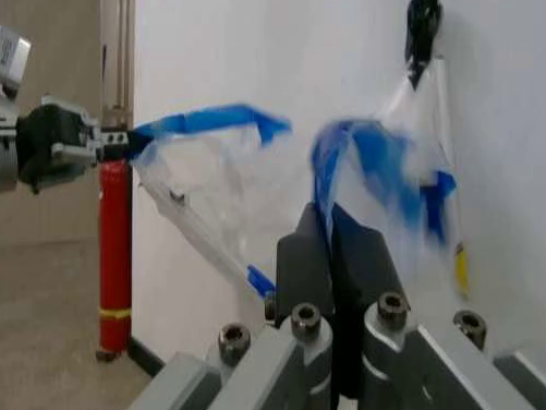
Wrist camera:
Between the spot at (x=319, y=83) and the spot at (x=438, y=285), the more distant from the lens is the spot at (x=319, y=83).
